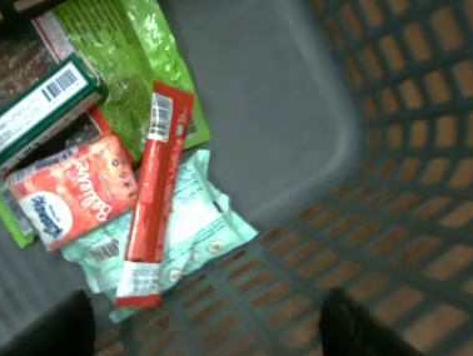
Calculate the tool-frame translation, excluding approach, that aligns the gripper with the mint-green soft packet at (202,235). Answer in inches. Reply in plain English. The alignment correction needed for the mint-green soft packet at (202,235) in gripper coordinates is 0.2 inches to the left and 4.0 inches down.
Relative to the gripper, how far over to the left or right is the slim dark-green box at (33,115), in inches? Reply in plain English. To be in line with the slim dark-green box at (33,115), the fingertips should slide 4.3 inches to the left.
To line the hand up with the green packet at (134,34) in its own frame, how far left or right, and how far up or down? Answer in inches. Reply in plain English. To line the gripper up with the green packet at (134,34) in its own frame, it should move 2.2 inches to the left and 1.1 inches up.
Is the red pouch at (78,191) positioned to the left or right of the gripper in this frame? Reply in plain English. To center on the red pouch at (78,191), the arm must translate left.
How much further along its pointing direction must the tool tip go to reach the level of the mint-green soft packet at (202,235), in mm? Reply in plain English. The fingertips would draw level with the mint-green soft packet at (202,235) after a forward move of 172 millimeters.
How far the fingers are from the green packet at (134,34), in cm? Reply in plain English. Right now, the green packet at (134,34) is 24.6 centimeters from the gripper tips.
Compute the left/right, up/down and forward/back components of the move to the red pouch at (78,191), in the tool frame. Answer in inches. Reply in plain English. The TCP reaches the red pouch at (78,191) after a tool-frame translation of 3.3 inches to the left, 2.2 inches down and 6.2 inches forward.
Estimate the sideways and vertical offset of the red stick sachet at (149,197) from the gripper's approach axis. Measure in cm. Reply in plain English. The in-plane displacement from the gripper axis to the red stick sachet at (149,197) amounts to 4.1 centimeters to the left and 6.7 centimeters down.
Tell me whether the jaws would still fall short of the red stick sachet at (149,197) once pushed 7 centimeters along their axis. yes
